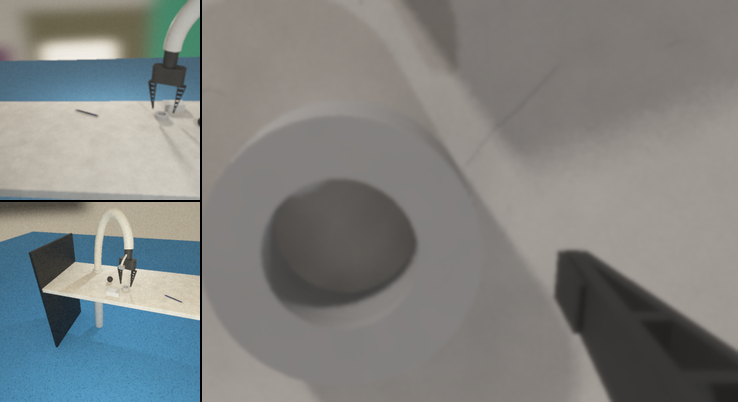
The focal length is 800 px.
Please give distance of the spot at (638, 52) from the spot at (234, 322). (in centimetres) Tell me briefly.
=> It's about 10.3 cm.
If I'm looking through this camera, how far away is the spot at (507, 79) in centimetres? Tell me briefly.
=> It's about 17.4 cm away.
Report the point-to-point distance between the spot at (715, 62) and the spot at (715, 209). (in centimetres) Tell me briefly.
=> I'd say 3.3 cm.
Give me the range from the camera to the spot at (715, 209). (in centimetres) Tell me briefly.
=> Estimated at 18.7 cm.
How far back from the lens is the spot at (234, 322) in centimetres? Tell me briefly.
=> 16.4 cm or so.
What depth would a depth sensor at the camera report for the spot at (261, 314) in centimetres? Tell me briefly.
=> Roughly 16.4 cm.
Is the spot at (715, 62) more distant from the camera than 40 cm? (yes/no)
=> No
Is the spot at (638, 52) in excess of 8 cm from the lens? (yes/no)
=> Yes
